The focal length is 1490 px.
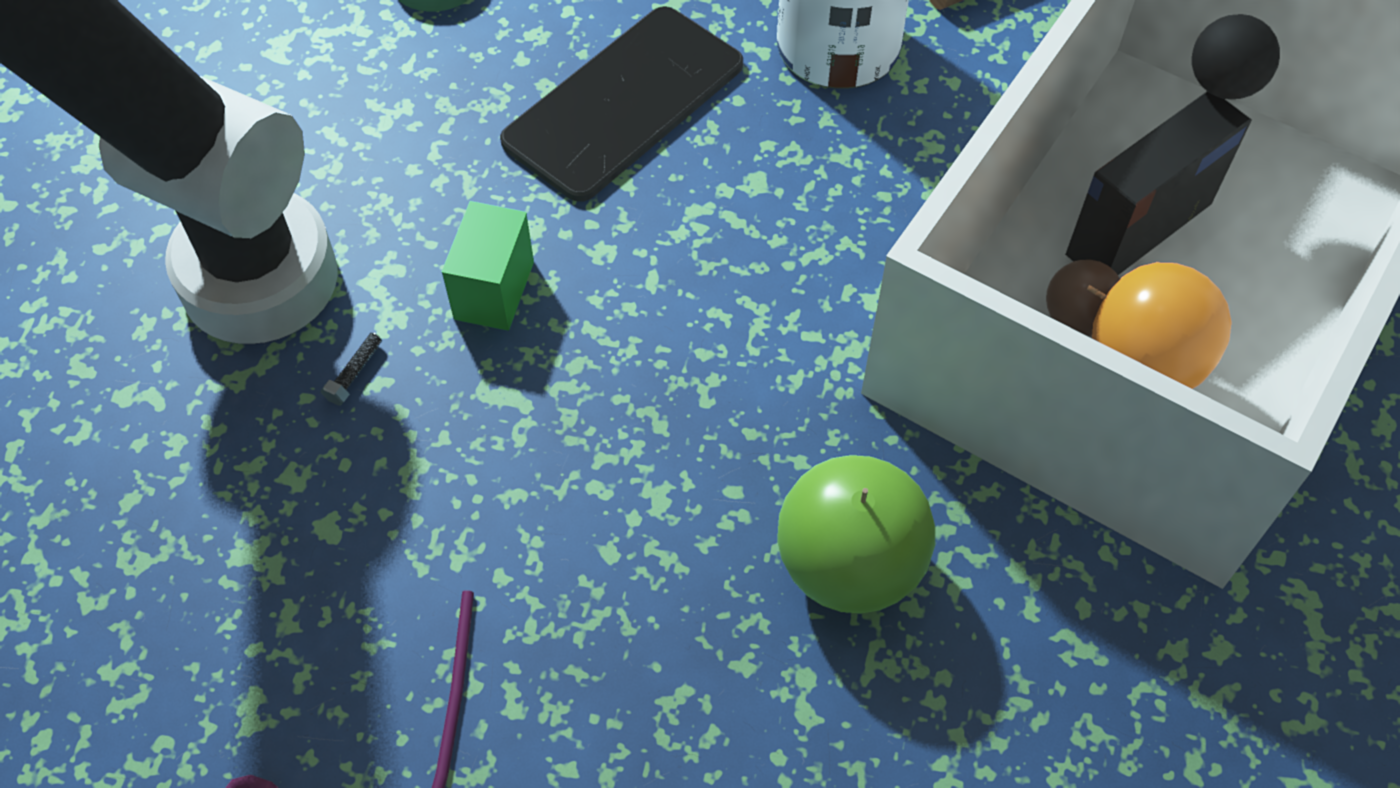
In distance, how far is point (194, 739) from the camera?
67.7 cm

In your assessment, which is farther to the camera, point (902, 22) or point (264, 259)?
point (902, 22)

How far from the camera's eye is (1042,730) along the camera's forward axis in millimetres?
680

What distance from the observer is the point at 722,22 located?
2.975ft

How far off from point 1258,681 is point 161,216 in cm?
62.0

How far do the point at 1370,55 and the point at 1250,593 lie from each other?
11.93 inches

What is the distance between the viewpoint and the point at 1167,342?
2.301ft

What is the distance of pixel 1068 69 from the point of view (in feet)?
2.562

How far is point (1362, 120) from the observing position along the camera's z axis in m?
0.831

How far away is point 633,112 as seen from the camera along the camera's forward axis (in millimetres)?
859

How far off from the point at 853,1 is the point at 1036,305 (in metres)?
0.193

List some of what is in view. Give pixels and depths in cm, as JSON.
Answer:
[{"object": "ball", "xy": [1075, 294], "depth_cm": 75.8}, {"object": "block", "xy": [488, 265], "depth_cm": 76.0}]

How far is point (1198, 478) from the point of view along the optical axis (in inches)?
26.03

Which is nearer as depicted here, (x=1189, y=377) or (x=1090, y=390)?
(x=1090, y=390)

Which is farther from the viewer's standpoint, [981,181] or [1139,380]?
[981,181]

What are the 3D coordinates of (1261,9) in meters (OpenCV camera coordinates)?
(0.306, -0.210, 0.814)

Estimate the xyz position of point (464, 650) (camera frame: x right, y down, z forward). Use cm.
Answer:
(-10.9, 11.9, 69.4)

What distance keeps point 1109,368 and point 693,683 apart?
0.773ft
